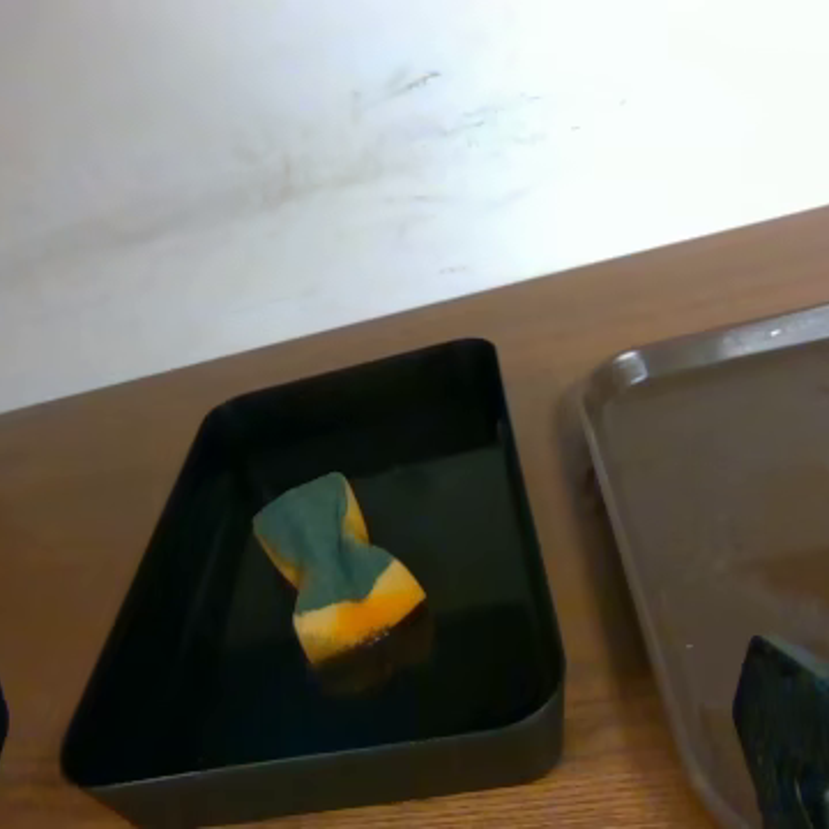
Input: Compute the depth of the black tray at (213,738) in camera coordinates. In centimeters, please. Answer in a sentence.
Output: Measured from the camera, the black tray is 31.5 cm away.
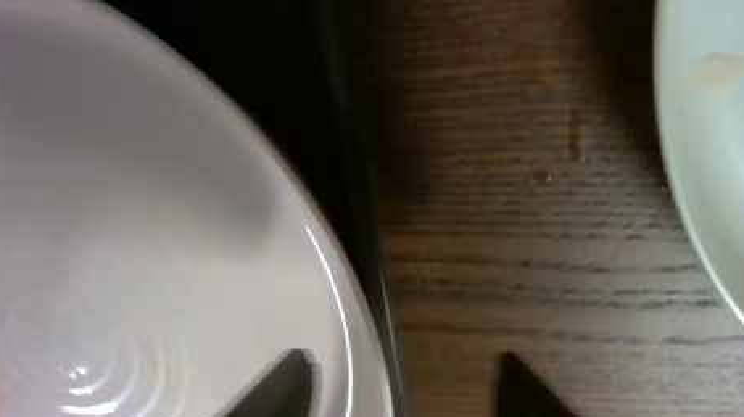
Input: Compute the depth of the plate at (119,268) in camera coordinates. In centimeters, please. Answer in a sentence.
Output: Measured from the camera, the plate at (119,268) is 14.3 cm away.
